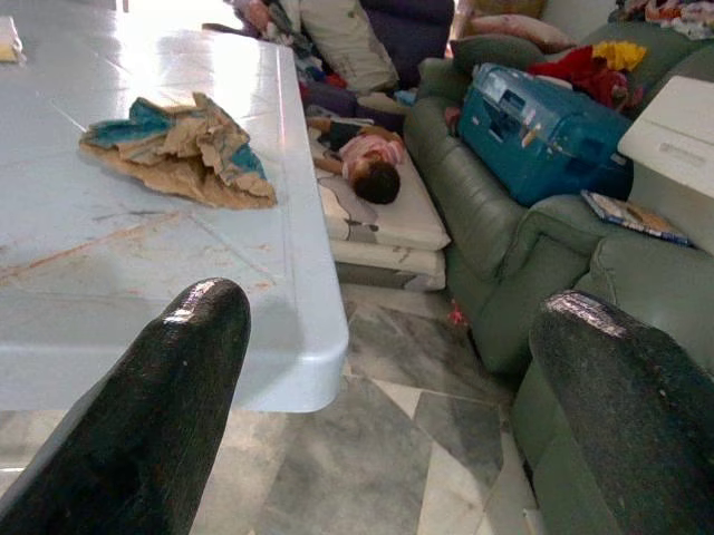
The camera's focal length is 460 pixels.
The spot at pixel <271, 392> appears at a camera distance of twenty-two centimetres.
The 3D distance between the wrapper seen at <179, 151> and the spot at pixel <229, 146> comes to three centimetres.
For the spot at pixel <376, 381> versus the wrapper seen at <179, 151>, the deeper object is the spot at pixel <376, 381>.
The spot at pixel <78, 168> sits thirty-three centimetres from the camera.
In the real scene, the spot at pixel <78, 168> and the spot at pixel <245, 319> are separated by thirty centimetres, point to point.
